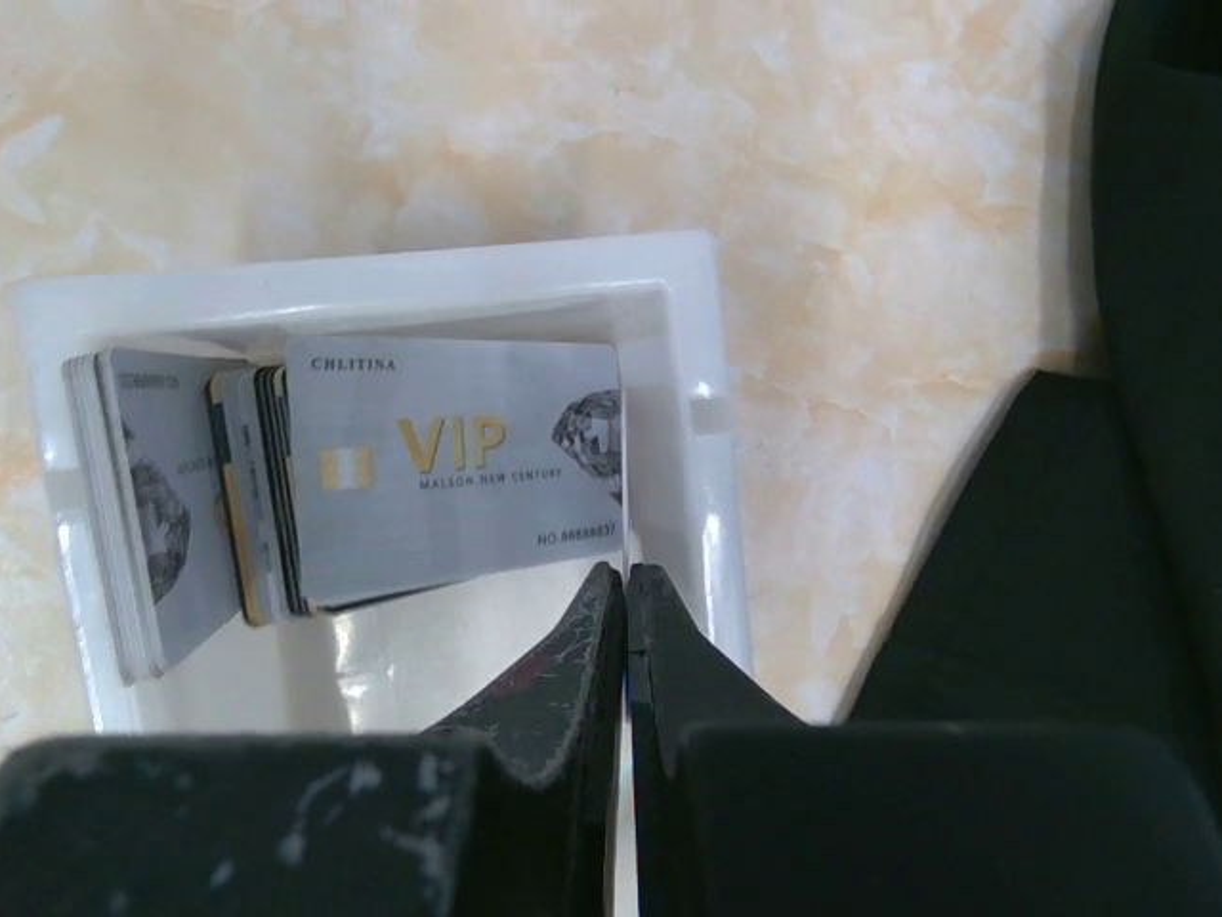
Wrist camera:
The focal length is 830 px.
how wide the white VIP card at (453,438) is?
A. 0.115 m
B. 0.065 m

B

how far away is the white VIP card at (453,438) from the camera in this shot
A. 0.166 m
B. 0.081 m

A

